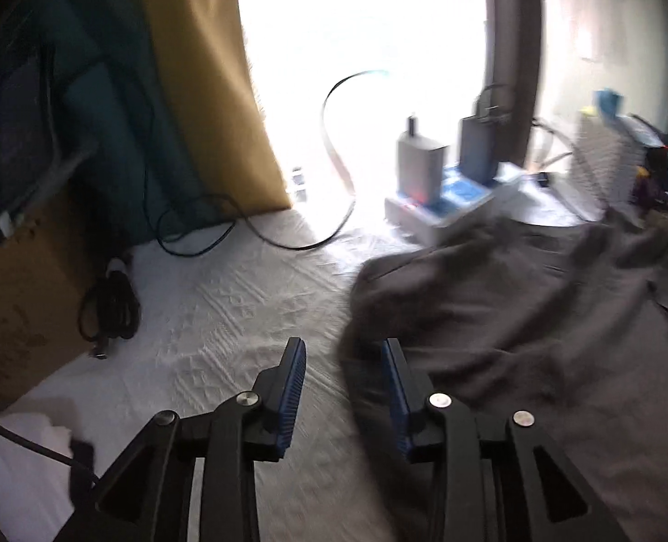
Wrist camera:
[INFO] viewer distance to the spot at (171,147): 21.5 cm
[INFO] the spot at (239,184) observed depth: 26.6 cm
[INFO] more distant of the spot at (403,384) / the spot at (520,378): the spot at (520,378)
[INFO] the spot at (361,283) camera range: 19.3 cm
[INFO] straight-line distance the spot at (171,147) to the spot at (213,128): 4.7 cm
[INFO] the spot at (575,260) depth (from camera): 17.7 cm
